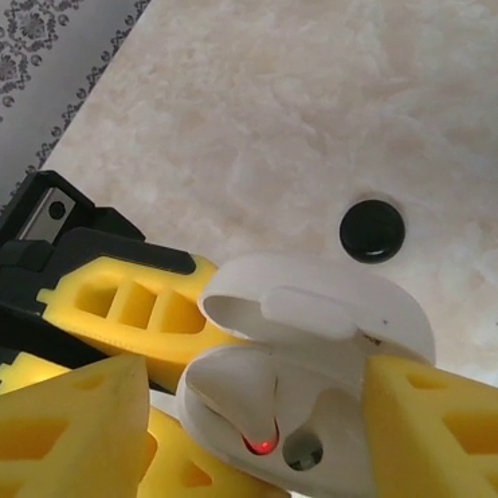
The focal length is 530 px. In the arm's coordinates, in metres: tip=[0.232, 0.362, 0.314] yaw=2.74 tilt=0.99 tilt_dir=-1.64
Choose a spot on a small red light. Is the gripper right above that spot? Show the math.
Small red light: at (255, 442)
Spot straight below the gripper: (265, 383)
Offset right in the image ≈ -0.003 m
Offset up in the image ≈ -0.010 m
Image right, in the arm's axes = (cos(yaw), sin(yaw)) = (cos(2.74), sin(2.74)) = (-0.920, 0.391)
Image up, in the arm's axes = (-sin(yaw), cos(yaw)) = (-0.391, -0.920)
Move = offset right × image right + offset up × image up = -0.003 × (-0.920, 0.391) + (-0.010) × (-0.391, -0.920) = (0.007, 0.008) m
New position = tip + move = (0.232, 0.362) + (0.007, 0.008) = (0.239, 0.370) m
Length of the move = √(0.007² + 0.008²) = 0.011 m
Lined up (within 0.02 m)? 0.011 < 0.02, so yes
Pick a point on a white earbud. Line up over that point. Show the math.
White earbud: at (232, 392)
Spot straight below the gripper: (265, 383)
Offset right in the image ≈ -0.006 m
Offset up in the image ≈ -0.002 m
Image right, in the arm's axes = (cos(yaw), sin(yaw)) = (cos(2.74), sin(2.74)) = (-0.920, 0.391)
Image up, in the arm's axes = (-sin(yaw), cos(yaw)) = (-0.391, -0.920)
Move = offset right × image right + offset up × image up = -0.006 × (-0.920, 0.391) + (-0.002) × (-0.391, -0.920) = (0.006, -0.001) m
New position = tip + move = (0.232, 0.362) + (0.006, -0.001) = (0.238, 0.361) m
Length of the move = √(0.006² + (-0.001)²) = 0.006 m
Lined up before moving (within 0.02 m)? 0.006 < 0.02, so yes
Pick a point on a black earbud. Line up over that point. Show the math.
Black earbud: at (373, 231)
Spot straight below the gripper: (265, 383)
Offset right in the image ≈ -0.039 m (measured in the arm's xy plane; from this camera angle, the point appears right of the landing spot)
Offset up in the image ≈ 0.132 m
Image right, in the arm's axes = (cos(yaw), sin(yaw)) = (cos(2.74), sin(2.74)) = (-0.920, 0.391)
Image up, in the arm's axes = (-sin(yaw), cos(yaw)) = (-0.391, -0.920)
Move = offset right × image right + offset up × image up = -0.039 × (-0.920, 0.391) + 0.132 × (-0.391, -0.920) = (-0.016, -0.137) m
New position = tip + move = (0.232, 0.362) + (-0.016, -0.137) = (0.216, 0.225) m
Length of the move = √((-0.016)² + (-0.137)²) = 0.138 m
Lined up before moving (within 0.02 m)? 0.138 ≥ 0.02, so no
